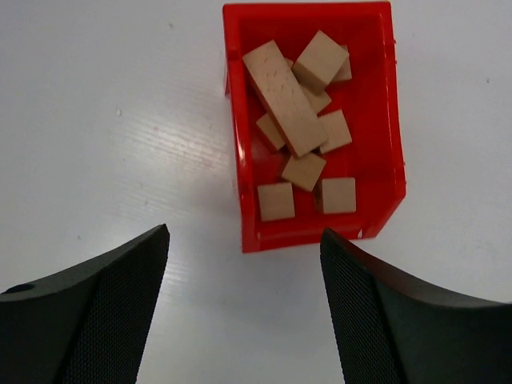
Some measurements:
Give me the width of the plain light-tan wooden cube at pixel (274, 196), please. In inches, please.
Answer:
1.1
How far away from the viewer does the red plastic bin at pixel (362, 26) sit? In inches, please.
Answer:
9.1
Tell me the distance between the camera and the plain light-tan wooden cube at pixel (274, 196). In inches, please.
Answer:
10.3
